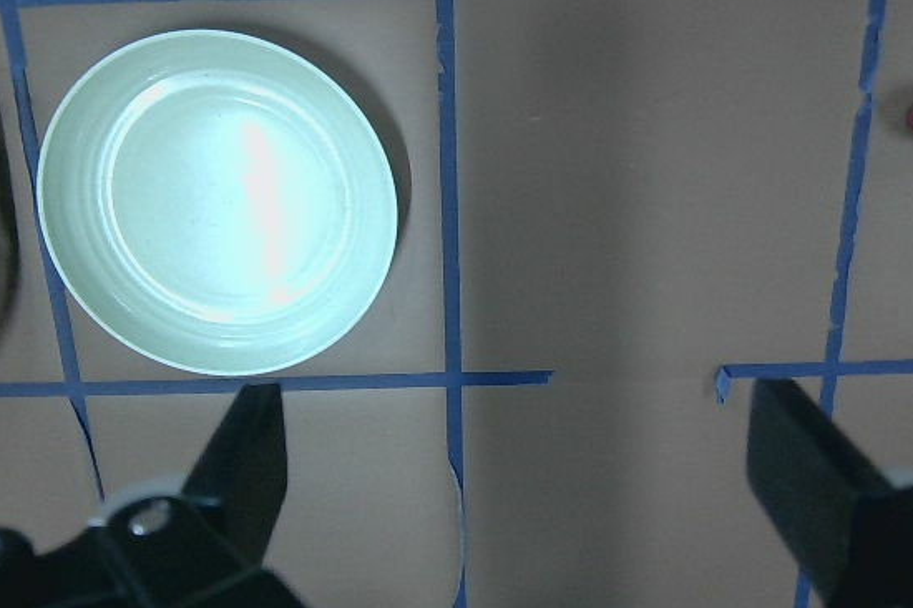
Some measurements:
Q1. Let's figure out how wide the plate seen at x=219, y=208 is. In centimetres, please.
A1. approx. 19.9 cm

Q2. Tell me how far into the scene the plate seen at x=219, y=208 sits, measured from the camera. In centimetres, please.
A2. approx. 45.1 cm

